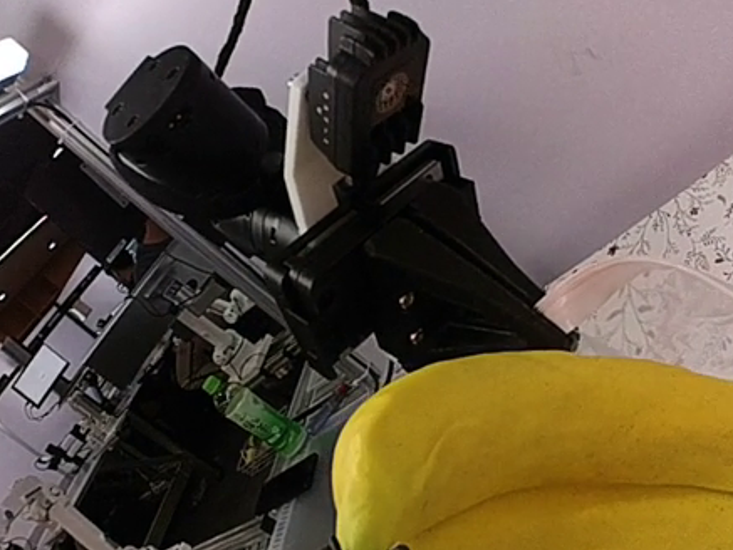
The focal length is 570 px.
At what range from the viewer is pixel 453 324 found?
225mm

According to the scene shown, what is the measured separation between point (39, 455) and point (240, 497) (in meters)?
1.443

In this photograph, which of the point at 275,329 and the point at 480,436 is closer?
the point at 480,436

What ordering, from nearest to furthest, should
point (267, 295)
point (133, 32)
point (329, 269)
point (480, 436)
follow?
point (480, 436)
point (329, 269)
point (133, 32)
point (267, 295)

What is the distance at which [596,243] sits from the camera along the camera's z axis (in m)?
0.770

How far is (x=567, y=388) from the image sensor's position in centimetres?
12.6

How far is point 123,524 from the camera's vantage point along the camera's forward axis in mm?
3237

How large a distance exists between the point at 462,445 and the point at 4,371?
3.918 meters

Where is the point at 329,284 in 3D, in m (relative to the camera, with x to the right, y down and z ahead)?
(-0.013, 0.003, 0.205)

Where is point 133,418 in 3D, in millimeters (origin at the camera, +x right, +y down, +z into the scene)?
(-1484, 915, 3367)

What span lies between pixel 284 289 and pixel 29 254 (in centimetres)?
531.6

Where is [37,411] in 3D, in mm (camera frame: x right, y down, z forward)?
(-2117, 883, 3201)

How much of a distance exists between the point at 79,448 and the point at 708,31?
3.809 metres

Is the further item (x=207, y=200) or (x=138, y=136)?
(x=207, y=200)

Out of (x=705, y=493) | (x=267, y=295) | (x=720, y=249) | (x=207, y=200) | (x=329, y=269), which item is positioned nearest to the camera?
(x=705, y=493)

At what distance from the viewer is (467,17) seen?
24.98 inches

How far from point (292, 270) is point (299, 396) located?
1.043 meters

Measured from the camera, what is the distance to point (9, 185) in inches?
168.37

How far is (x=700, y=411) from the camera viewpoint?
0.131 m

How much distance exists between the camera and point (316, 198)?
8.55 inches

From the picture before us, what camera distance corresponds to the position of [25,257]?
456.2 centimetres

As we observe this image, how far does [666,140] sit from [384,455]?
72.1cm

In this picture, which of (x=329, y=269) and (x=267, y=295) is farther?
(x=267, y=295)
